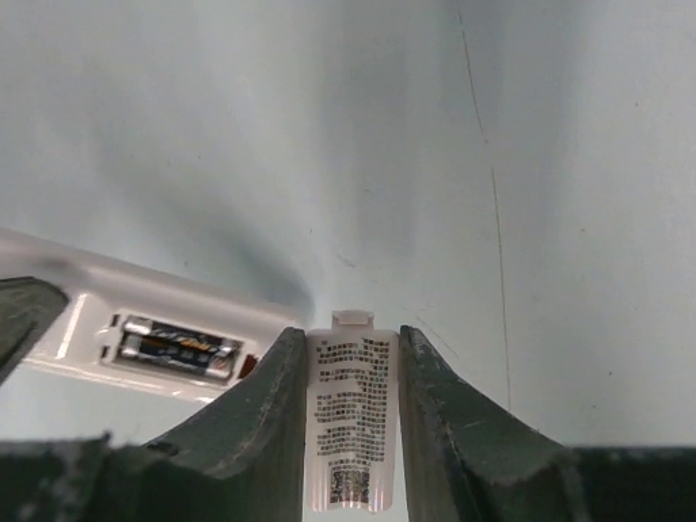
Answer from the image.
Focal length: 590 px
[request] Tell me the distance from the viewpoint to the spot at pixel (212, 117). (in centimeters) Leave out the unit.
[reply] 25.4
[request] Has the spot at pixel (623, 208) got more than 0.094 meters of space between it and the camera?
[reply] Yep
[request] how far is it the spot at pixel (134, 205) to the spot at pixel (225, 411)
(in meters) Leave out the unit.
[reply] 0.224
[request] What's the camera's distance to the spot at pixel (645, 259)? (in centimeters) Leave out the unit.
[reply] 19.2
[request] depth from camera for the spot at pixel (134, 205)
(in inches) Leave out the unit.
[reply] 11.5
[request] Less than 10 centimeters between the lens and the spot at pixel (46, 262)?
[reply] Nope
